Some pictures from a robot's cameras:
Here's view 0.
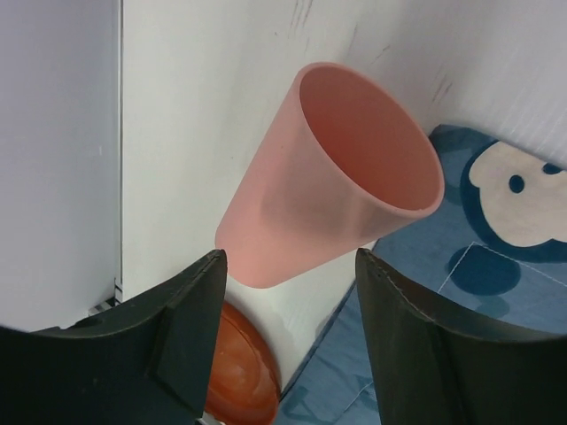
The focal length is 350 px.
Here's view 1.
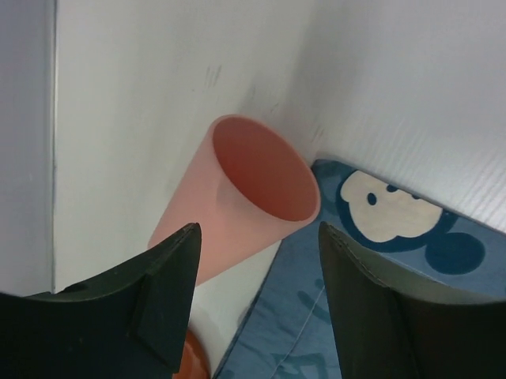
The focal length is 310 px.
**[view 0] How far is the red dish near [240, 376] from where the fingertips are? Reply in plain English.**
10.8 inches from the fingertips.

